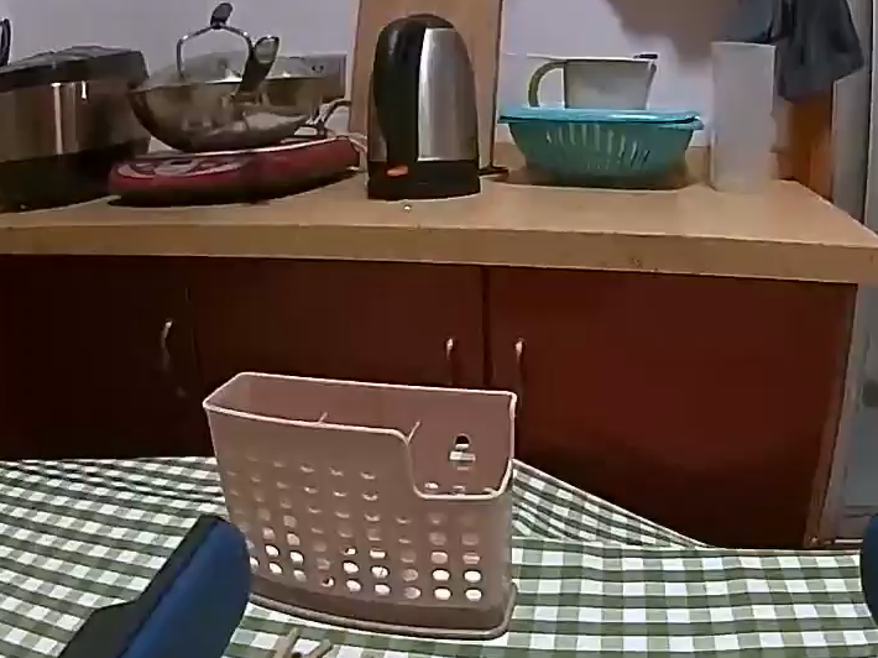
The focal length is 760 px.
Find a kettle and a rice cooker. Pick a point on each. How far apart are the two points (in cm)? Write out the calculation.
Kettle: pixel (419, 82), depth: about 88.2 cm
Rice cooker: pixel (55, 115), depth: about 93.6 cm
Difference across the image: about 58.5 cm
Depth difference = 93.6 - 88.2 = 5.4 cm
Total distance = sqrt(difference across the image^2 + depth difference^2) = sqrt(58.5^2 + 5.4^2) = 58.7 cm
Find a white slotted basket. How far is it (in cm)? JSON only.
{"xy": [371, 501], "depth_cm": 41.7}
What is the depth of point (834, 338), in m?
0.745
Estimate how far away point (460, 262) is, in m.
0.754
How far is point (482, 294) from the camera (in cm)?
78.0
